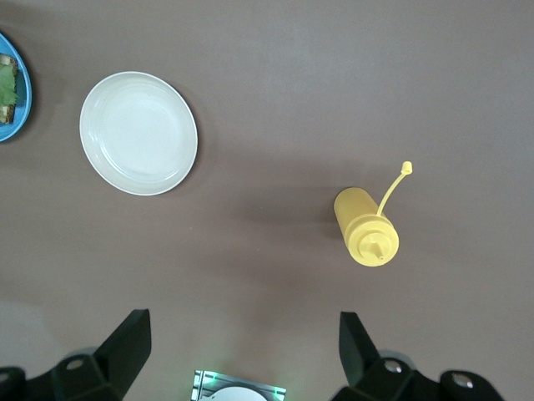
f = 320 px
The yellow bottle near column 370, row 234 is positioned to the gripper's right.
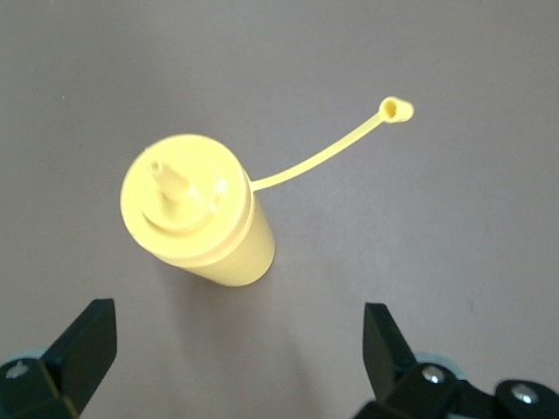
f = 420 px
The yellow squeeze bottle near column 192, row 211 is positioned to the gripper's left.
